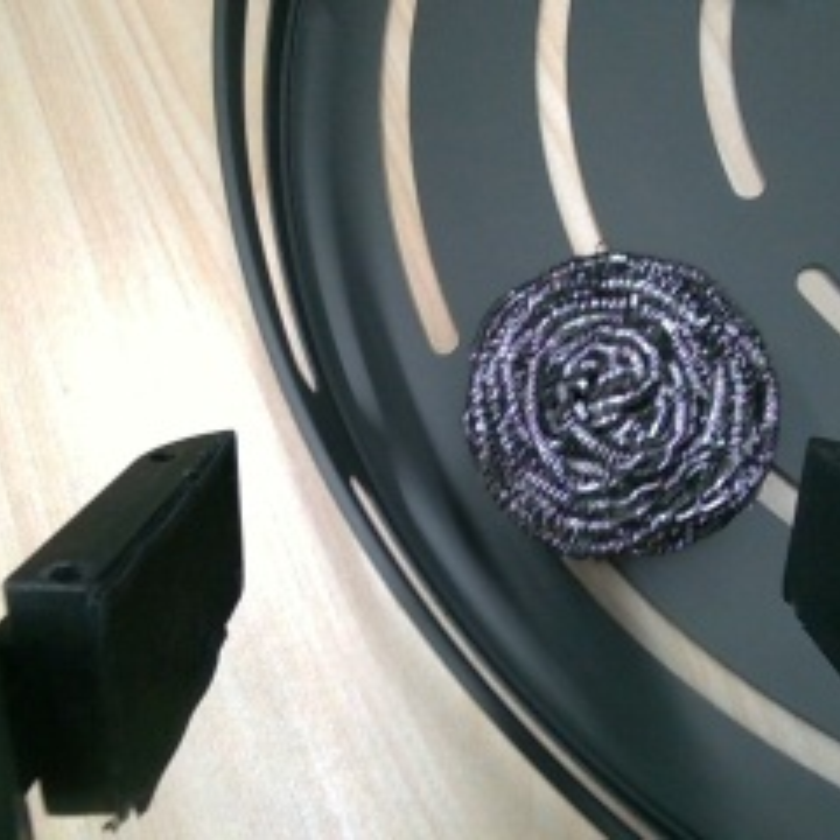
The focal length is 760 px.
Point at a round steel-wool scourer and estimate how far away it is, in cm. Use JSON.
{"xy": [624, 407], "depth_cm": 13.0}
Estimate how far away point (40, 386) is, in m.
0.20
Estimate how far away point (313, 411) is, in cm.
17.7
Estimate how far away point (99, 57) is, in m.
0.21
